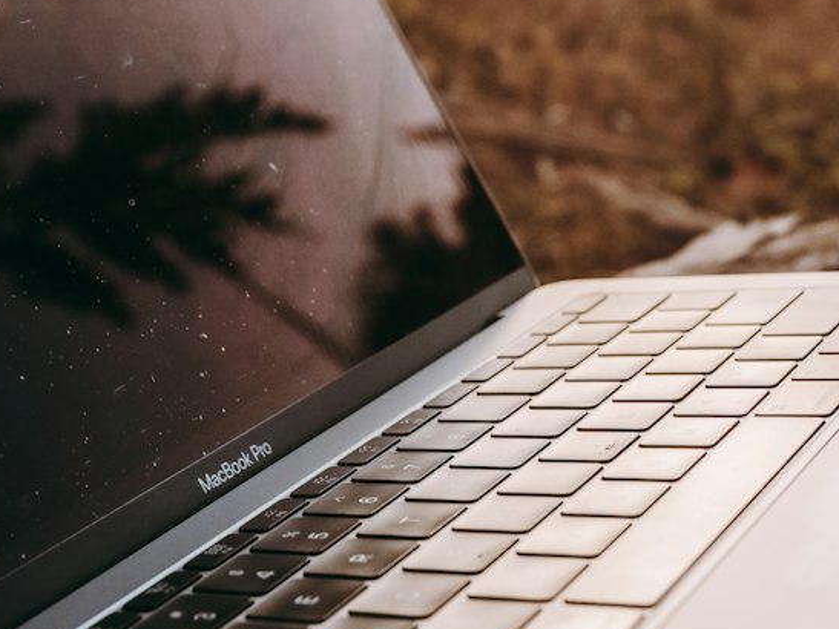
camera range to the laptop keyboard - 31.8 centimetres
point <197, 517> camera depth - 36.7 centimetres
the keyboard key at <692, 516> camera range - 33.2 centimetres
range to point <218, 441> - 37.5 centimetres
